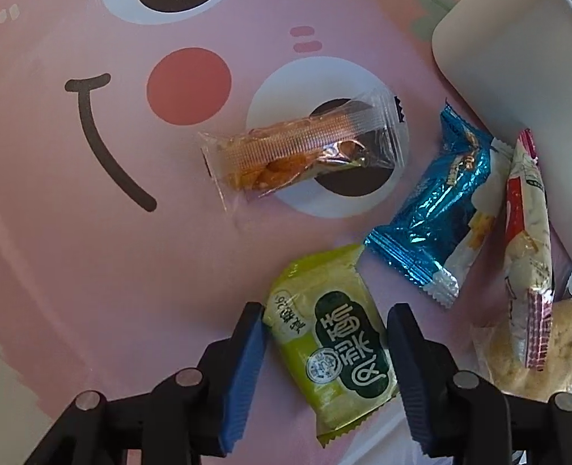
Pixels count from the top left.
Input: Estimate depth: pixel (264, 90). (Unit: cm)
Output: 12.0 centimeters.
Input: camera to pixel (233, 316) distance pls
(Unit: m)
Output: 0.119 meters.
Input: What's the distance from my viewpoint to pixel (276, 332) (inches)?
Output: 4.2 inches.
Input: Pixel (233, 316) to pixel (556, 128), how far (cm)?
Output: 14.4 centimeters.
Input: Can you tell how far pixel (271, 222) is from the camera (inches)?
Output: 4.7 inches.
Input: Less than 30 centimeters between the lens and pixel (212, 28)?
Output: Yes.
